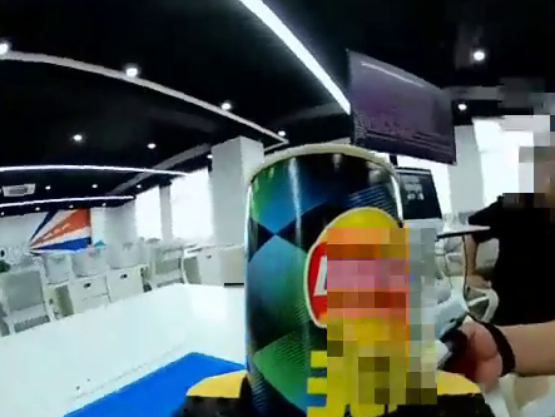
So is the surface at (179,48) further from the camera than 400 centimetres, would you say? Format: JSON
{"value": false}
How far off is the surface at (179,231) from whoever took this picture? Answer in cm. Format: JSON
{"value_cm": 603.7}
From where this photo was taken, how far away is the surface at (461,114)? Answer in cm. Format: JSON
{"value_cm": 350.5}
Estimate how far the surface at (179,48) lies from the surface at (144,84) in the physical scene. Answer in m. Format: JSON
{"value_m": 0.550}
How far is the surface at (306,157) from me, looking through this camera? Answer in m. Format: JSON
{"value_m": 0.095}
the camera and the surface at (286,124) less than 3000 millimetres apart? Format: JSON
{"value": false}
